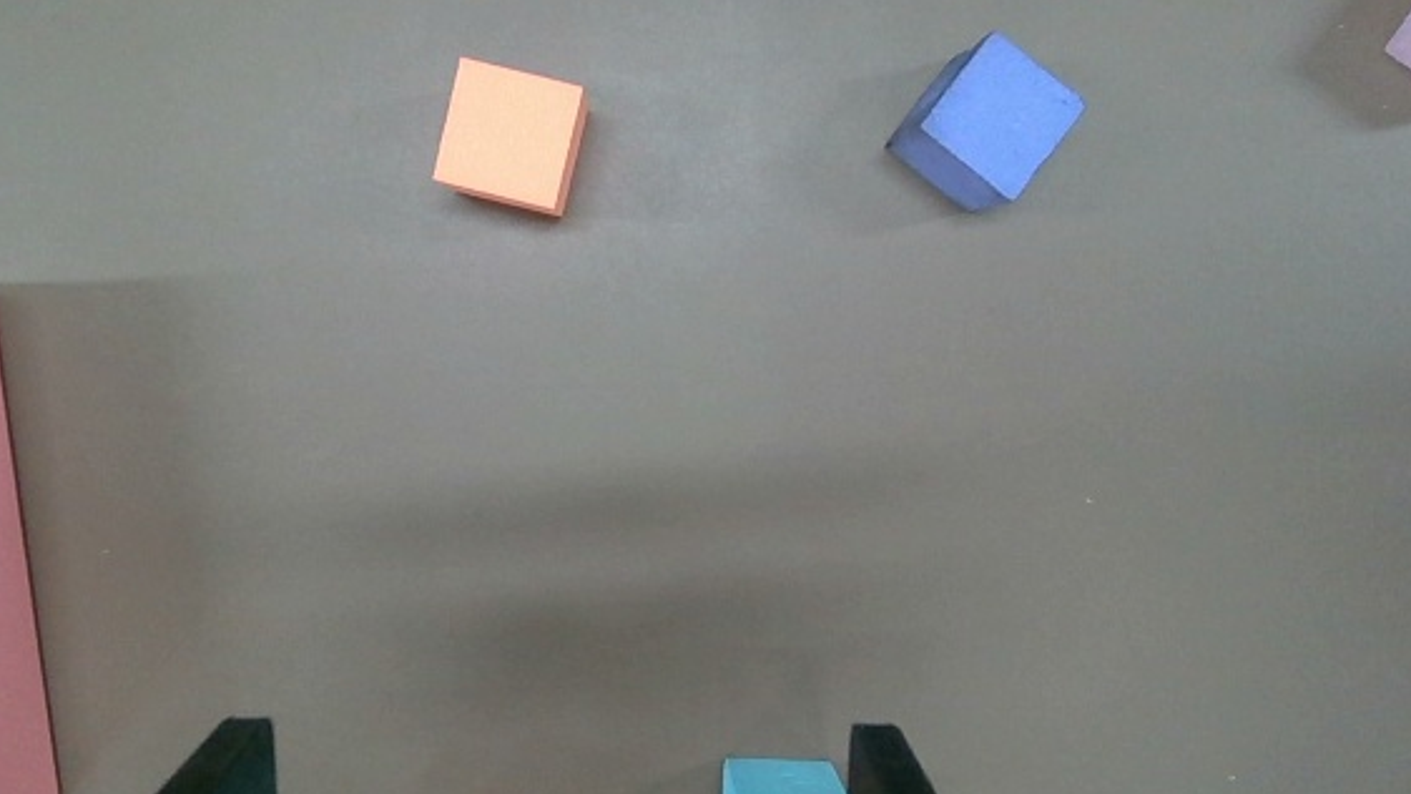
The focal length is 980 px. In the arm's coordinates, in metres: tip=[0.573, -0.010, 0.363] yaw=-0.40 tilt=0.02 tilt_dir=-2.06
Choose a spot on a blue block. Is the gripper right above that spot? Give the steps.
Blue block: at (997, 114)
Going straight down, the gripper lands at: (611, 418)
Offset right in the image: about 0.186 m
Offset up in the image: about 0.149 m
Image right, in the arm's axes = (cos(yaw), sin(yaw)) = (cos(-0.40), sin(-0.40)) = (0.921, -0.389)
Image up, in the arm's axes = (-sin(yaw), cos(yaw)) = (0.389, 0.921)
Move = offset right * image right + offset up * image up = 0.186 * (0.921, -0.389) + 0.149 * (0.389, 0.921) = (0.229, 0.065) m
Goal = tip + move = (0.573, -0.010) + (0.229, 0.065) = (0.802, 0.055) m
Length of the move = sqrt(0.229^2 + 0.065^2) = 0.238 m
Lined up (within 0.02 m)? 0.238 >= 0.02, so no
